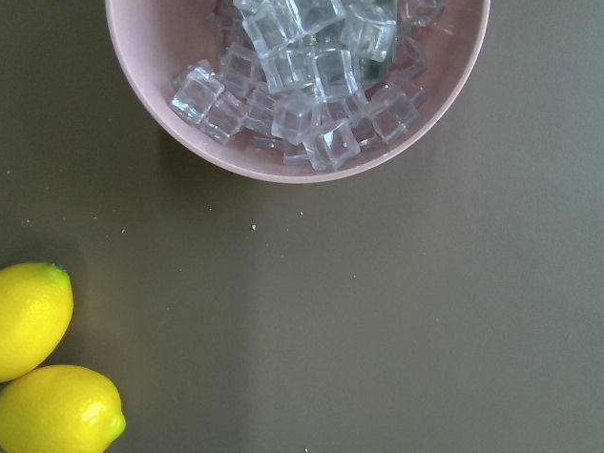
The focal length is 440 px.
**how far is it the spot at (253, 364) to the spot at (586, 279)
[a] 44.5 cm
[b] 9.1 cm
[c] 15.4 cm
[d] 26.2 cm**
[d] 26.2 cm

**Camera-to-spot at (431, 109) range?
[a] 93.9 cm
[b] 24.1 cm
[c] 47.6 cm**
[b] 24.1 cm

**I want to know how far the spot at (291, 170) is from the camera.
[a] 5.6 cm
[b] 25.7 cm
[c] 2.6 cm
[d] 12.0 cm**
[b] 25.7 cm

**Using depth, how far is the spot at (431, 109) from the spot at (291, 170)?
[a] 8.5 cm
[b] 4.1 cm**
[a] 8.5 cm

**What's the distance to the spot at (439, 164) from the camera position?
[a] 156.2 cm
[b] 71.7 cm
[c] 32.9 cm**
[c] 32.9 cm

